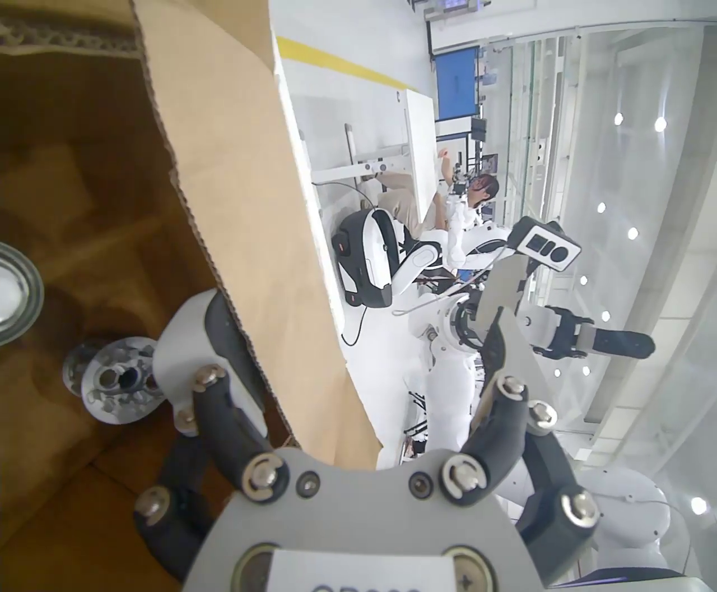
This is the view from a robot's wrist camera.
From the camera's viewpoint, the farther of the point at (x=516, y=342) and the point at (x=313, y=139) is the point at (x=313, y=139).
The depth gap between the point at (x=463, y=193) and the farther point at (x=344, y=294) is 0.55 metres.
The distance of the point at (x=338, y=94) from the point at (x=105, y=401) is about 2.28 metres.
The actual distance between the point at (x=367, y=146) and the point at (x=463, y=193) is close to 1.25 metres.
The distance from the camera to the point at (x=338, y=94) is 1.87 metres.
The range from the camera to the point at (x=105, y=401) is 0.16 metres.
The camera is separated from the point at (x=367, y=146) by 2.34 metres.
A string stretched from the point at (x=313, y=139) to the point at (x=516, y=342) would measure 1.81 metres.
